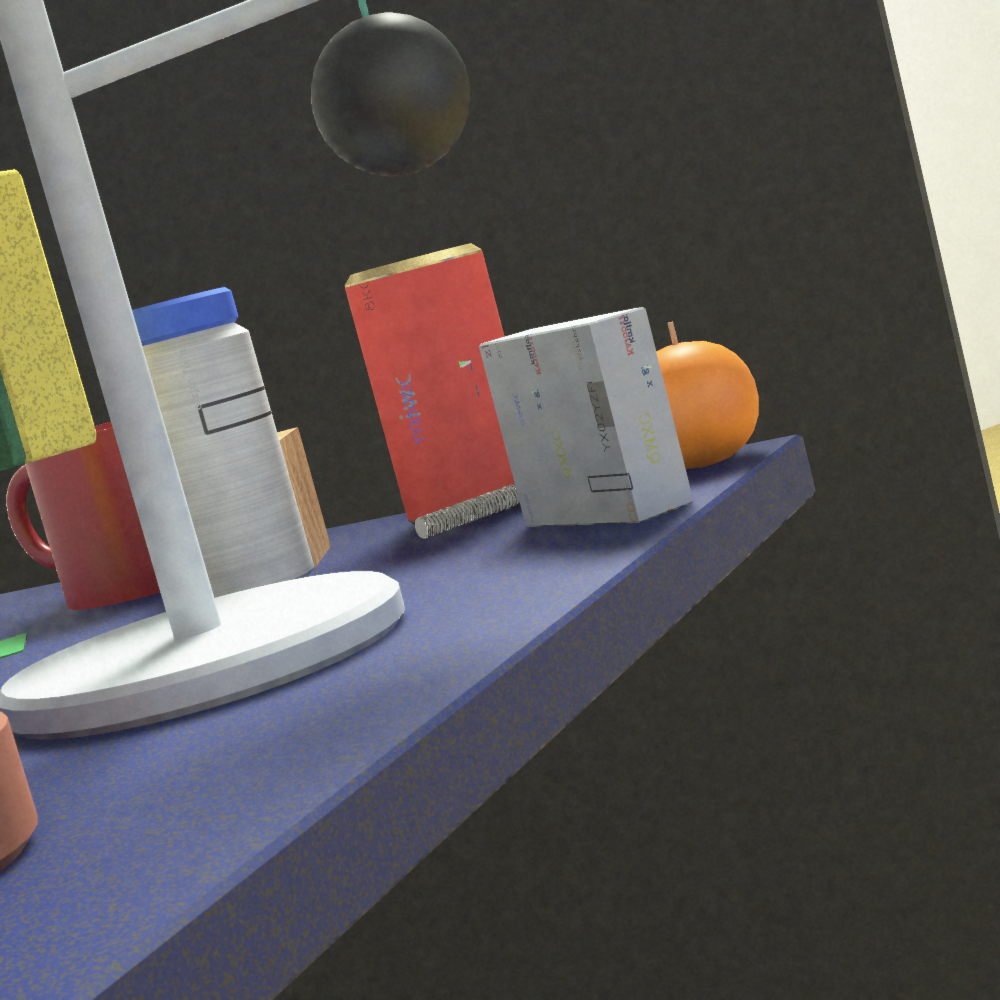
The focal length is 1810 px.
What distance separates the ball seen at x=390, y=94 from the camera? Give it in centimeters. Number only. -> 61.7
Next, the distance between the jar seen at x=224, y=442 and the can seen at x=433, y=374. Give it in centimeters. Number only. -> 12.0
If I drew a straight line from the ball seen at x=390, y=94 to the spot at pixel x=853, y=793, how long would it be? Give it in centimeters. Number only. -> 76.1
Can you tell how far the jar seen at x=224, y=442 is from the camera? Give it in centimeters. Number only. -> 73.4
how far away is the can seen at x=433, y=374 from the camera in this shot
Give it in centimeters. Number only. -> 81.6
